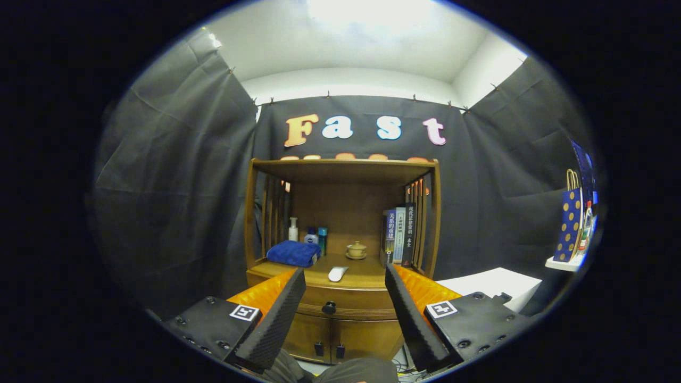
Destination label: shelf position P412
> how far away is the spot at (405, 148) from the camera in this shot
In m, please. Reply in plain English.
From where the picture was taken, the spot at (405, 148) is about 1.073 m away.
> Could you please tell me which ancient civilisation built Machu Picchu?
The Inca civilisation
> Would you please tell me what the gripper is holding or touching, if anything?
The gripper does not appear to be holding anything.
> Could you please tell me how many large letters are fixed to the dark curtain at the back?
There are four large letters on the dark curtain.
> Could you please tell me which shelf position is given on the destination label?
P412
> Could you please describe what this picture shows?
A fisheye view shows two gripper jaws in front of a wooden cabinet holding various items, with dark curtains hung around it and colourful lettering above.
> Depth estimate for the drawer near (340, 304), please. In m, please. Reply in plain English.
In camera coordinates, the drawer near (340, 304) has a depth of 0.413 m.
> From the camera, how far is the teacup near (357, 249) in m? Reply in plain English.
The teacup near (357, 249) has a depth from the camera of 0.700 m.
